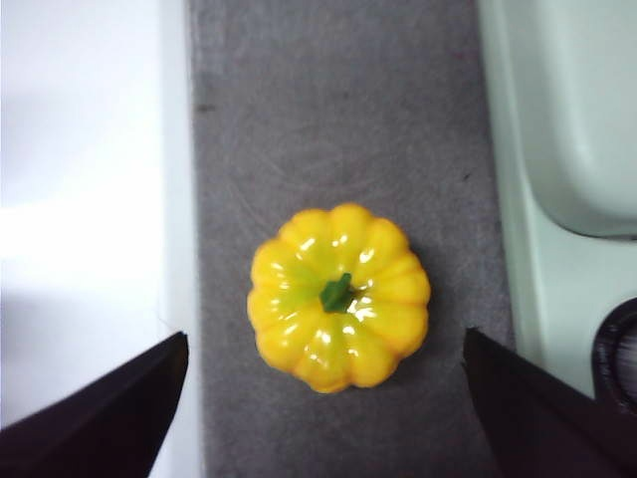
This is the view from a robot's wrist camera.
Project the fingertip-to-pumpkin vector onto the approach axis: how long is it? 43 millimeters
